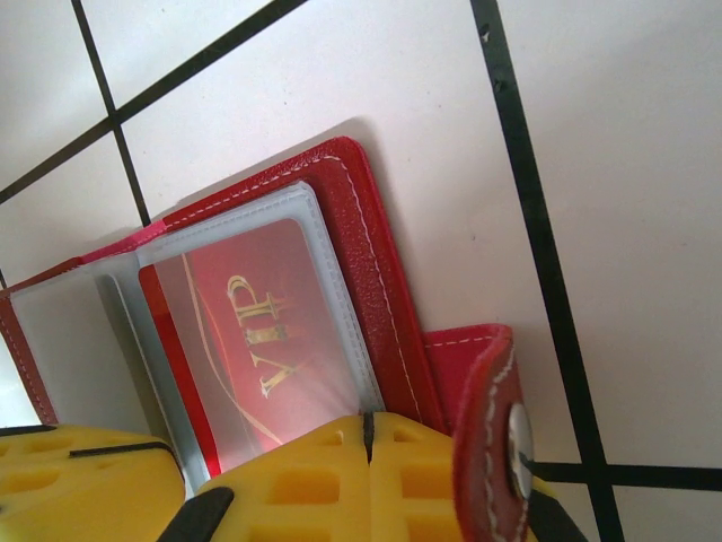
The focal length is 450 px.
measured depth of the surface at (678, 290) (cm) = 6.6
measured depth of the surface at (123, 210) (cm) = 12.8
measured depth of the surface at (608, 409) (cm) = 7.5
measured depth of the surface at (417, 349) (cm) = 8.8
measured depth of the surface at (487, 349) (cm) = 8.0
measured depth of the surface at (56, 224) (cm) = 14.7
